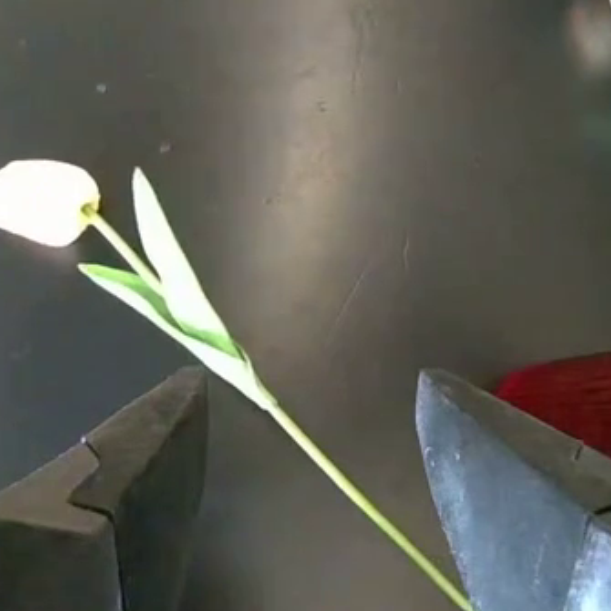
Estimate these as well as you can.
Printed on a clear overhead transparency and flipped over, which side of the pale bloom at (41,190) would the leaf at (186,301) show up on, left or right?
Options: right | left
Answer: left
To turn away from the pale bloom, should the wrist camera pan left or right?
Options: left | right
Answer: right
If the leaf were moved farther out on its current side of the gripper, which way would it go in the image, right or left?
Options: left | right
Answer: left
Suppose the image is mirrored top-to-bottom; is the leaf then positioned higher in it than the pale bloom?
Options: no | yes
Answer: yes
